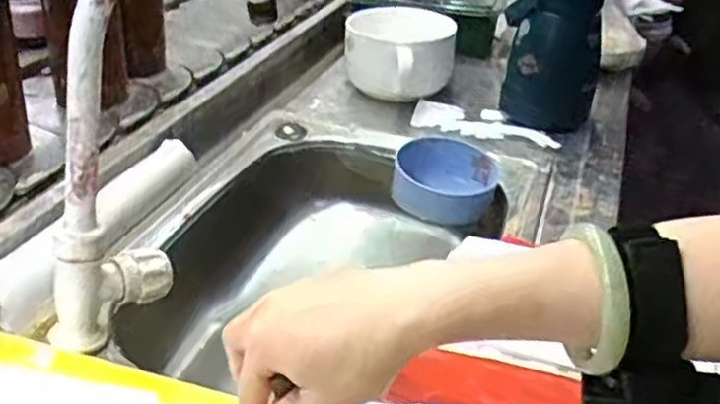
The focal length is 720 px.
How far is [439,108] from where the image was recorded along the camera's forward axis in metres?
0.907

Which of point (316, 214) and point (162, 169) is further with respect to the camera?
point (316, 214)

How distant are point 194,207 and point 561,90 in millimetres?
472

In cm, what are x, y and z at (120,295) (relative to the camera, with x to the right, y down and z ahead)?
(-17.6, 6.9, 52.9)

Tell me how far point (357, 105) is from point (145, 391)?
1.850ft

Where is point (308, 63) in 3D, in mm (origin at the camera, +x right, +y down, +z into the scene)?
(-78, -208, 1082)

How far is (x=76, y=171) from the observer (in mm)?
475

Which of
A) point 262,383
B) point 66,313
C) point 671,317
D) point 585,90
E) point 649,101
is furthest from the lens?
point 649,101

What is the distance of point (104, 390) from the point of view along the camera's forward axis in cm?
47.4

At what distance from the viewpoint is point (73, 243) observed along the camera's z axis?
1.592ft

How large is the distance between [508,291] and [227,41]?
730 mm

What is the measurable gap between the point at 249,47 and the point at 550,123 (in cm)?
42.3

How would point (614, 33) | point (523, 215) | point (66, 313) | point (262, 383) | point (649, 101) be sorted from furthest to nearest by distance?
1. point (649, 101)
2. point (614, 33)
3. point (523, 215)
4. point (66, 313)
5. point (262, 383)

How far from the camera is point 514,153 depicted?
83.7cm

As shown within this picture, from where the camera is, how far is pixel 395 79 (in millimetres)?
899

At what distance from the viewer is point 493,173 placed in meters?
0.802

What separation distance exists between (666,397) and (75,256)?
0.375m

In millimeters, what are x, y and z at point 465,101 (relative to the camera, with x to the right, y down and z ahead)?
(140, -134, 959)

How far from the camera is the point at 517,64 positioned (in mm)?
867

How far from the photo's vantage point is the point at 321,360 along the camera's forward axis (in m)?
0.368

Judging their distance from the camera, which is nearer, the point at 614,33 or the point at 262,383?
the point at 262,383

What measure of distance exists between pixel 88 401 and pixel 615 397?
0.323 m

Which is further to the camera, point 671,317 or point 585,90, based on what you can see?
point 585,90
